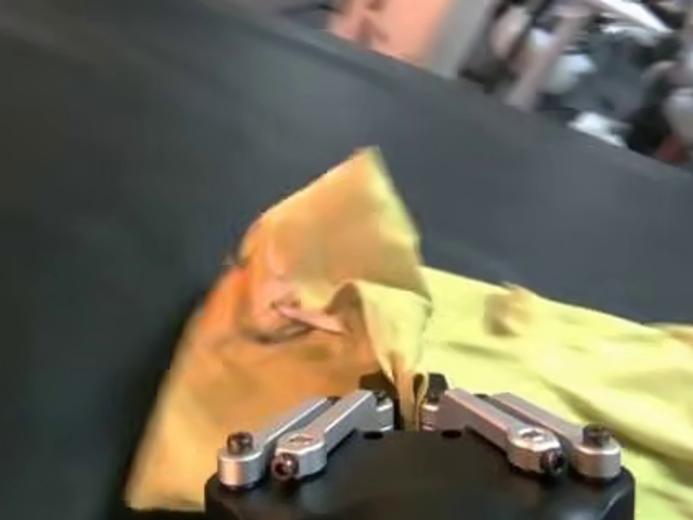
Query: camera to pixel (482, 133) distance pls
Result: 57.9 centimetres
Query: Which is farther away in this picture, pixel (151, 244) or pixel (518, 92)?
Result: Pixel (518, 92)
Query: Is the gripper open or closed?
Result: The gripper is nearly closed, with fabric pinched between its fingertips.
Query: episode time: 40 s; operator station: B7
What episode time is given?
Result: 40 s
Query: Which one is less deep in the scene, pixel (214, 340) or the spot at (543, 344)?
Result: Pixel (214, 340)
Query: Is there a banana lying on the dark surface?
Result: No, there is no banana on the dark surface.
Query: Is pixel (285, 30) more distant from the camera than 100 centimetres? Yes or no?
Result: No
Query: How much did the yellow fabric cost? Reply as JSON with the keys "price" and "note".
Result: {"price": null, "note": "The price can't be told from the photo."}
